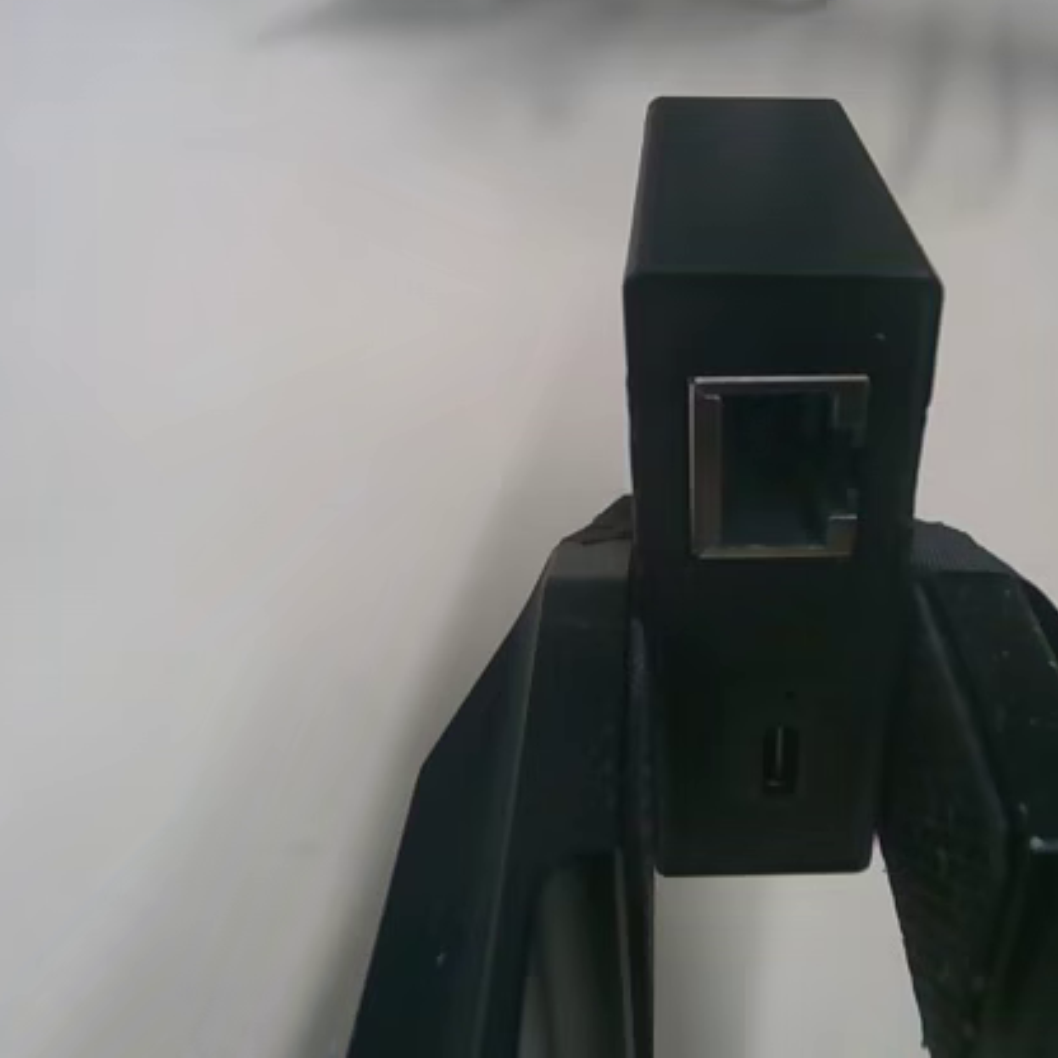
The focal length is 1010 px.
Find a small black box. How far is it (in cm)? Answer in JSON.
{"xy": [779, 281], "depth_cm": 6.6}
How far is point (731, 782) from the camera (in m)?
0.079
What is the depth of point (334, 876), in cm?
13.4
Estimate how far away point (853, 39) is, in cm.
33.3
